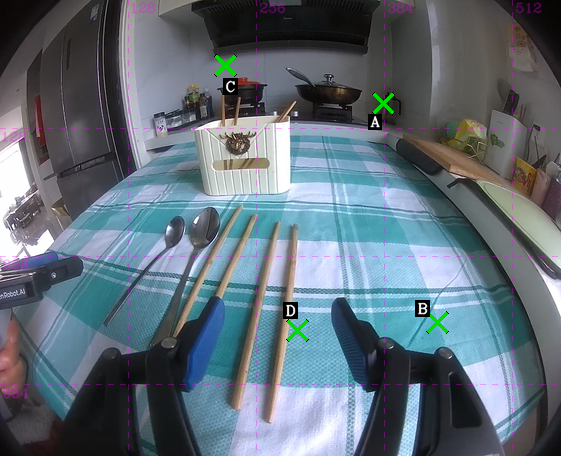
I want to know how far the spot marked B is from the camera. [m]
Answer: 0.159
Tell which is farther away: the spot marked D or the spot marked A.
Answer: spot marked A
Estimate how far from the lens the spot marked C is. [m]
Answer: 0.971
